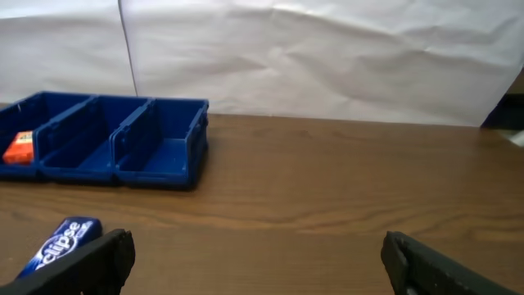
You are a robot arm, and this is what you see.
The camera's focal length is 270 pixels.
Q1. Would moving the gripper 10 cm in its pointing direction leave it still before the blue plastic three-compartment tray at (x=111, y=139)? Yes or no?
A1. yes

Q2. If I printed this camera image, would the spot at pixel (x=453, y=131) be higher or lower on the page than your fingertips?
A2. higher

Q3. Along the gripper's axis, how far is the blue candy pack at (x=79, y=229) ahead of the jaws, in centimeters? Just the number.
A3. 13

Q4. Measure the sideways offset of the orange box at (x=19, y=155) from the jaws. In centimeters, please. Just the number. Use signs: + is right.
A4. -34

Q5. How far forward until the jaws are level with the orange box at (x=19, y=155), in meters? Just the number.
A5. 0.24

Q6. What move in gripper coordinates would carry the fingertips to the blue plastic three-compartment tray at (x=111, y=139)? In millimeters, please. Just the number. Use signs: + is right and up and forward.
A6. [-196, -77, 231]

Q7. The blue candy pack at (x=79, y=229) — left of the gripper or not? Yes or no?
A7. yes

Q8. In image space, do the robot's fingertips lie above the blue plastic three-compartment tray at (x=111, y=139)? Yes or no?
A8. no

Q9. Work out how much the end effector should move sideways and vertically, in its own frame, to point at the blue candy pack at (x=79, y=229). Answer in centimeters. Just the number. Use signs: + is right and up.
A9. [-19, -13]

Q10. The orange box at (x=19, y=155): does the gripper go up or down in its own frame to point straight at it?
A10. down

